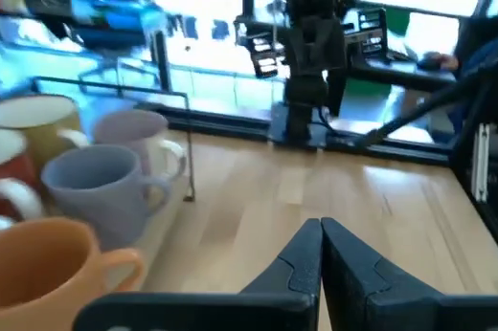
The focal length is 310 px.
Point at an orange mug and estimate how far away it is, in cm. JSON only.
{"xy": [44, 264], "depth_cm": 26.0}
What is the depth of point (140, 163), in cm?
34.8
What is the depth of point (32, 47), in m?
2.604
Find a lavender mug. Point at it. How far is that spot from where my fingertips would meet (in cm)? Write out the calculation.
Where the fingertips would meet: pixel (317, 229), depth ≈ 11.0 cm
Lavender mug: pixel (106, 187), depth ≈ 30.4 cm
Forward = object depth - fingertip depth = 30.4 - 11.0 = 19.4 cm
Right of the fingertips ≈ -19.0 cm
Down from the fingertips ≈ -0.8 cm
Distance = √(forward² + right² + down²) = √(19.4² + (-19.0)² + (-0.8)²) = 27.2 cm
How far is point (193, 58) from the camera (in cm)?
271.2
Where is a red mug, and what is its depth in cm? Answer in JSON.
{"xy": [11, 200], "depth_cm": 28.1}
